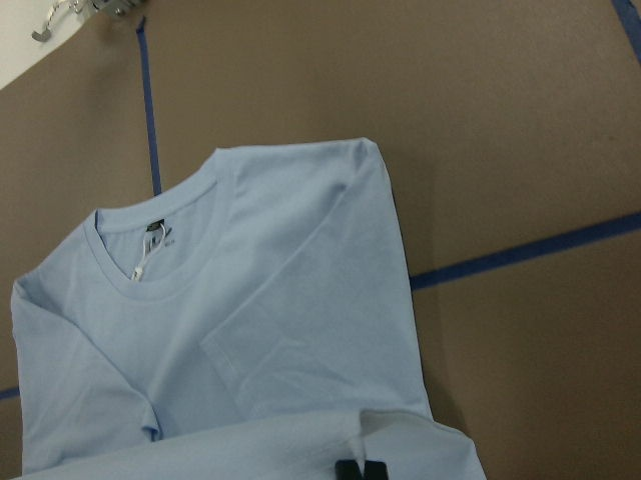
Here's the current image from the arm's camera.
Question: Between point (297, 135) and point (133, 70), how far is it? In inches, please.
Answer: 9.3

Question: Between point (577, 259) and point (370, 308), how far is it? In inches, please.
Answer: 5.2

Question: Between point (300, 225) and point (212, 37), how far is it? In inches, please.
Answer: 8.9

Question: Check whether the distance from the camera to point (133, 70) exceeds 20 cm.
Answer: yes

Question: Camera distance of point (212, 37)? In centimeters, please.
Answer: 45.3

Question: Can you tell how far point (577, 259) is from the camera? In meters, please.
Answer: 0.275

